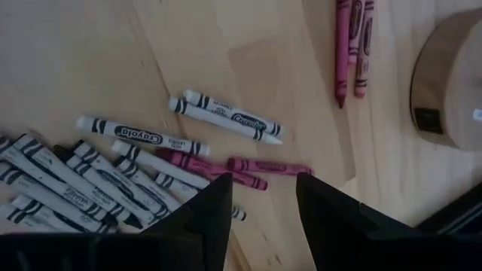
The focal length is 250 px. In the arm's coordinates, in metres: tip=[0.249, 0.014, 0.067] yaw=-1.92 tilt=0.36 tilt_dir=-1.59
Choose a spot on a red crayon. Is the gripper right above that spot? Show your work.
Red crayon: at (238, 164)
Spot straight below the gripper: (222, 137)
Error right in the image: about 0.012 m
Error up in the image: about -0.022 m
Image right, in the arm's axes = (cos(yaw), sin(yaw)) = (cos(-1.92), sin(-1.92)) = (-0.342, -0.940)
Image up, in the arm's axes = (-sin(yaw), cos(yaw)) = (0.940, -0.342)
Move = error right * image right + error up * image up = 0.012 * (-0.342, -0.940) + (-0.022) * (0.940, -0.342) = (-0.025, -0.004) m
Goal = tip + move = (0.249, 0.014) + (-0.025, -0.004) = (0.224, 0.010) m
Distance to move = sqrt((-0.025)^2 + (-0.004)^2) = 0.025 m
Lined up (within 0.02 m)? 0.025 >= 0.02, so no
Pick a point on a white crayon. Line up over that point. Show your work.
White crayon: at (199, 100)
Spot straight below the gripper: (222, 137)
Error right in the image: about -0.016 m
Error up in the image: about 0.028 m
Image right, in the arm's axes = (cos(yaw), sin(yaw)) = (cos(-1.92), sin(-1.92)) = (-0.342, -0.940)
Image up, in the arm's axes = (-sin(yaw), cos(yaw)) = (0.940, -0.342)
Move = error right * image right + error up * image up = -0.016 * (-0.342, -0.940) + 0.028 * (0.940, -0.342) = (0.032, 0.005) m
Goal = tip + move = (0.249, 0.014) + (0.032, 0.005) = (0.281, 0.019) m
Distance to move = sqrt(0.032^2 + 0.005^2) = 0.032 m
Lined up to begin with (within 0.02 m)? 0.032 >= 0.02, so no
